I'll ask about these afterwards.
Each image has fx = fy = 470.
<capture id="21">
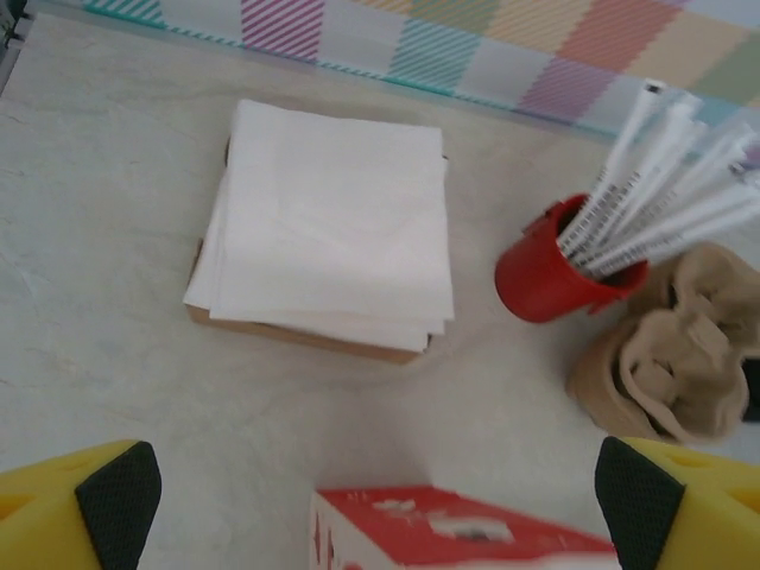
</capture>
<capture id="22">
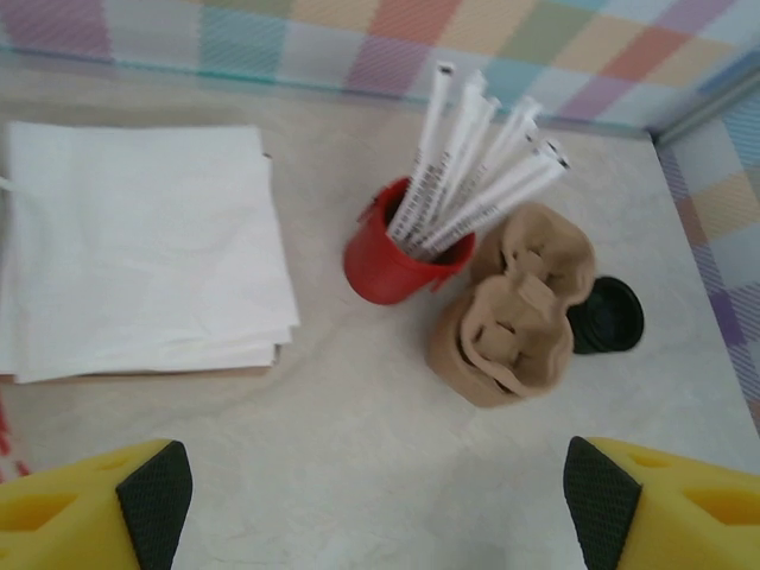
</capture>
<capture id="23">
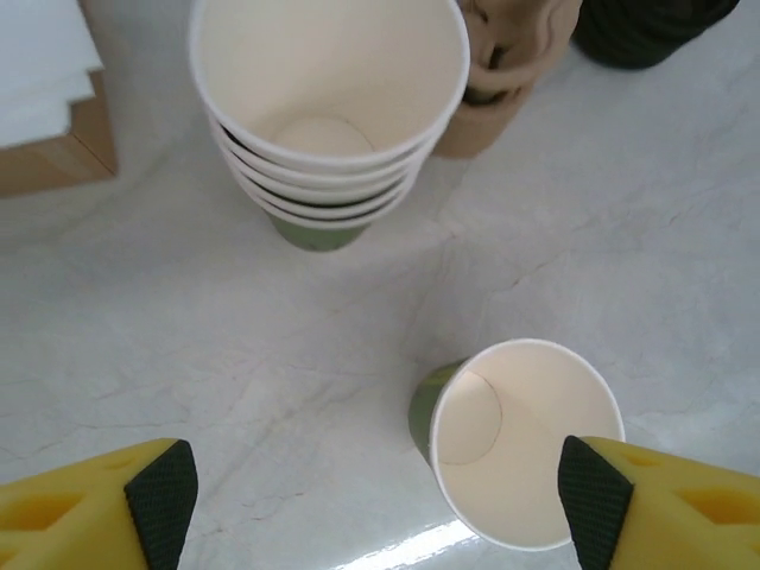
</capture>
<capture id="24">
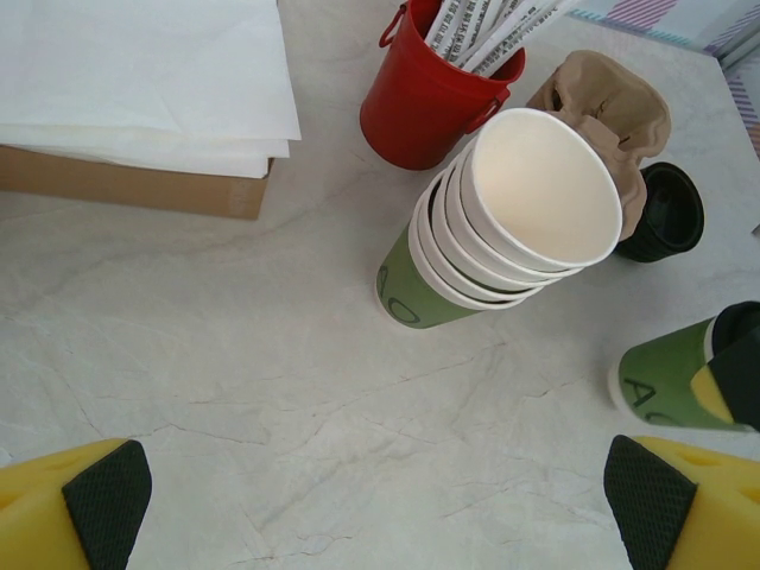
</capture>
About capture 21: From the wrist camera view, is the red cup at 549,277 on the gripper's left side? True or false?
False.
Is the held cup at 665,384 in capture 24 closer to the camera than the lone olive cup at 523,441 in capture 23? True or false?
False.
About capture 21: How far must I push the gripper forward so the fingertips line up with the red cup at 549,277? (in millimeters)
Approx. 315 mm.
